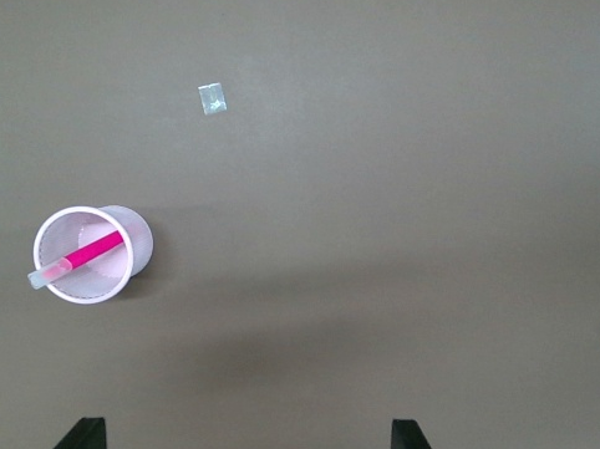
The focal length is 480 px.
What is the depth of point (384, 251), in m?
0.545
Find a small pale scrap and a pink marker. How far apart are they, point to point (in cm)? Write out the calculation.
Small pale scrap: at (212, 96), depth ≈ 51.0 cm
Pink marker: at (62, 266), depth ≈ 44.0 cm
Offset in the image plane ≈ 21.8 cm
Depth offset = 51.0 − 44.0 = 7.0 cm
Distance = √(offset in the image plane² + depth offset²) = √(21.8² + 7.0²) = 22.9 cm
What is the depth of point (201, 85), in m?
0.508
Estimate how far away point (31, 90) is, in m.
0.502
